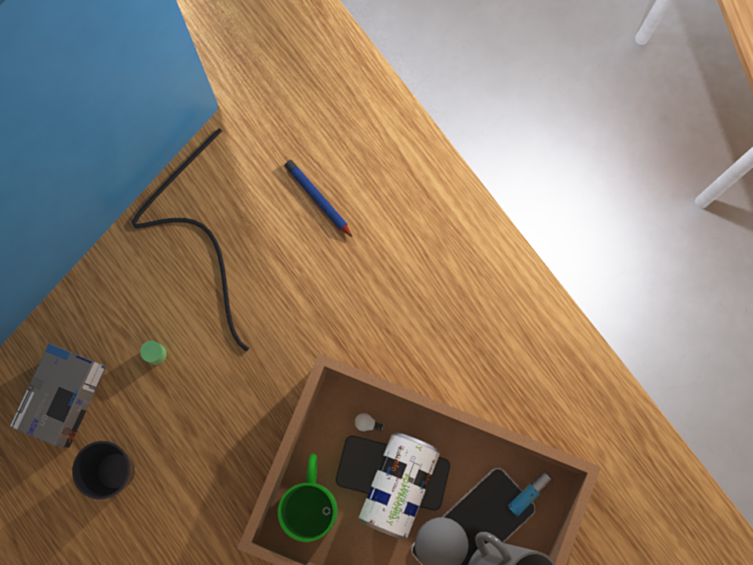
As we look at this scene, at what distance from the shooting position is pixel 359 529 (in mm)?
1369

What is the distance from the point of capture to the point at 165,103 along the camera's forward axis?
1.321 meters

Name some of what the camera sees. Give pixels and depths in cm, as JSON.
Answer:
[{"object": "can", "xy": [399, 486], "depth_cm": 131.5}]

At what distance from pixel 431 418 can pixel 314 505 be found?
0.190m

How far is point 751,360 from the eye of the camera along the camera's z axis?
2152mm

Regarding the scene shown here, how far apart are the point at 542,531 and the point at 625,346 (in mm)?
862

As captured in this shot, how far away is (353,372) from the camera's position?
1.335m

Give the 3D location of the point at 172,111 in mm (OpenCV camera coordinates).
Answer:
(-262, -218, 1354)

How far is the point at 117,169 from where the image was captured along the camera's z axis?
133.6 centimetres

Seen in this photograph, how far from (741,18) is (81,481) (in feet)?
4.277

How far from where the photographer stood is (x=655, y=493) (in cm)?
138.2

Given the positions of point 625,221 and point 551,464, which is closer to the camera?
point 551,464

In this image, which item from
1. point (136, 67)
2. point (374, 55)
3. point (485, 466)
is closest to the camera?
point (136, 67)

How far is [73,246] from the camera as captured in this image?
1389 millimetres

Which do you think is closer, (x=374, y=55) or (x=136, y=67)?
(x=136, y=67)

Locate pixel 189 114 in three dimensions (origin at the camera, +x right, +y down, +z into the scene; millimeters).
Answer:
(-249, -224, 1406)

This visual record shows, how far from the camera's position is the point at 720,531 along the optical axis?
1.373 metres

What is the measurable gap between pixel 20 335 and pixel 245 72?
1.560 feet
